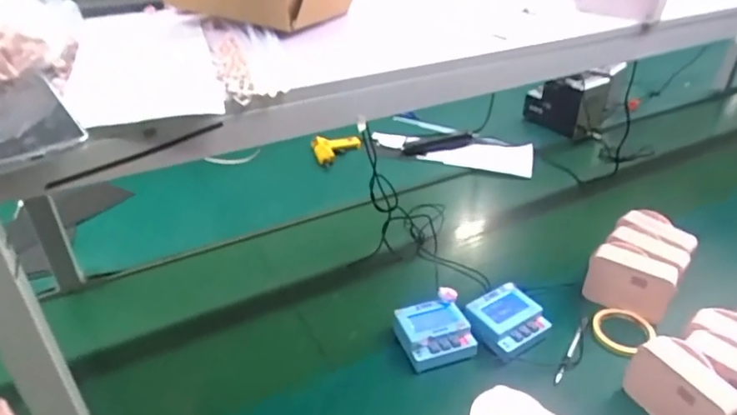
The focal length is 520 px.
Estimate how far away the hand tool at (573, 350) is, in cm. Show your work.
Edges: (587, 317), (554, 385)
Actual size parallel to the image plane ≈ 11.9 cm
Size in the image = sqrt((587 - 554)^2 + (385 - 317)^2) = 76 px
Distance = focal length * actual size / size in the image = 520 * 11.9 / 76 = 81.4 cm
